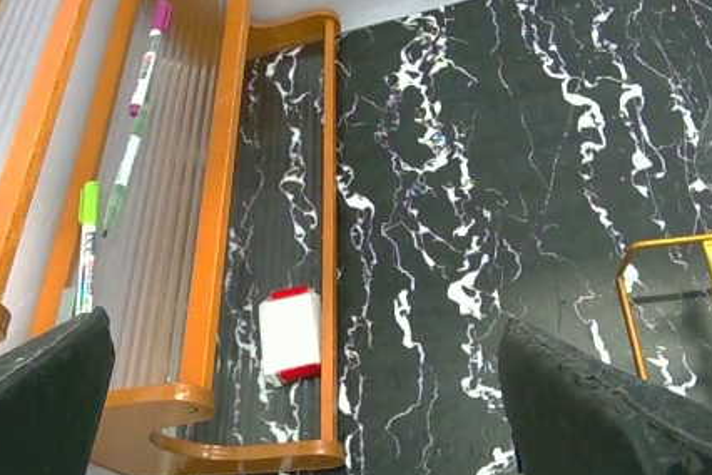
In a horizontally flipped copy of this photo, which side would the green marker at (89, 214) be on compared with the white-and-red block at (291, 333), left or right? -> right
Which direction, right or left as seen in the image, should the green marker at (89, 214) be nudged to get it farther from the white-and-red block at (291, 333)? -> left
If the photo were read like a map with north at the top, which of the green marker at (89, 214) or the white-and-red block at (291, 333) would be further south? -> the white-and-red block
